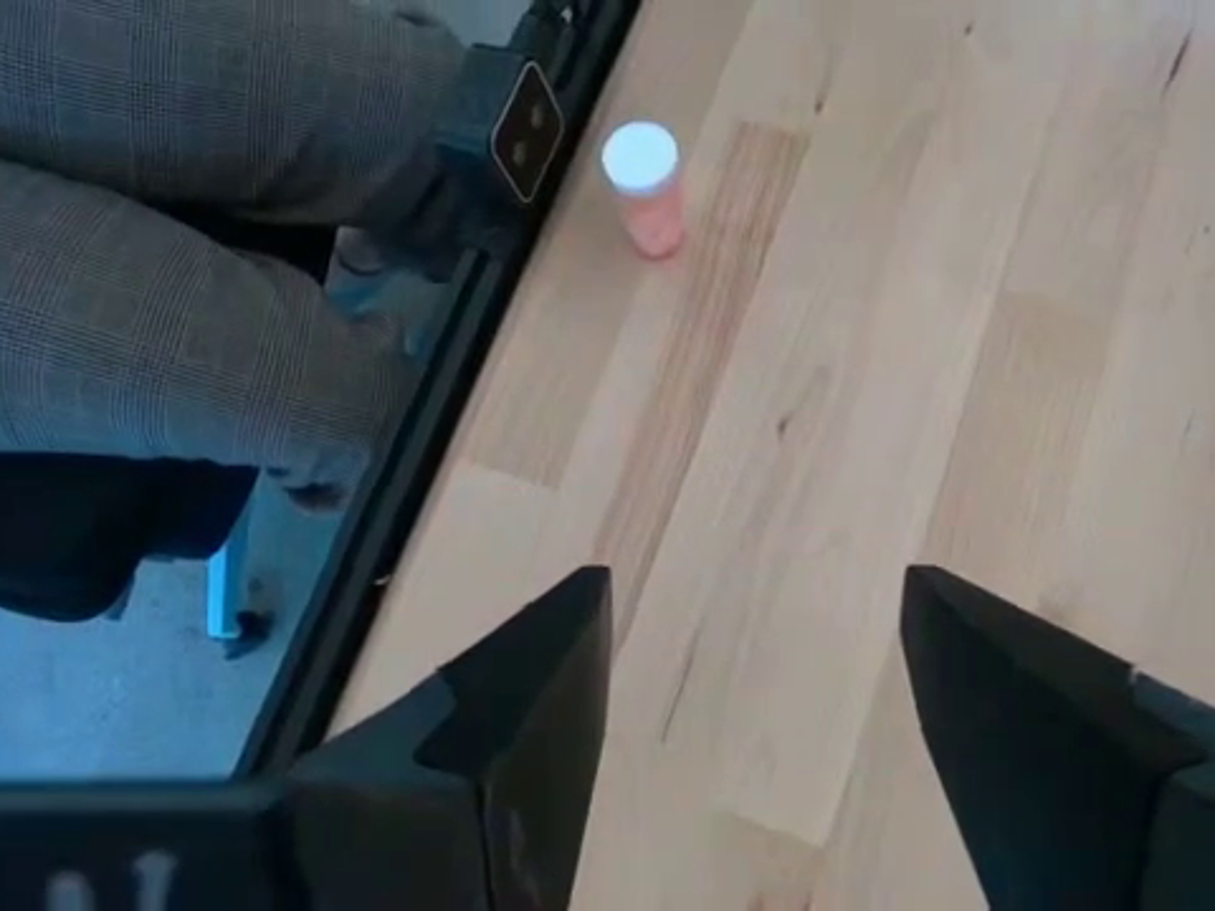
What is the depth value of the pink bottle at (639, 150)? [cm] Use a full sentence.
From where the picture was taken, the pink bottle at (639, 150) is about 28.9 cm away.
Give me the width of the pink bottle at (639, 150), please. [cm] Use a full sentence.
The real-world width of the pink bottle at (639, 150) is close to 2.3 cm.
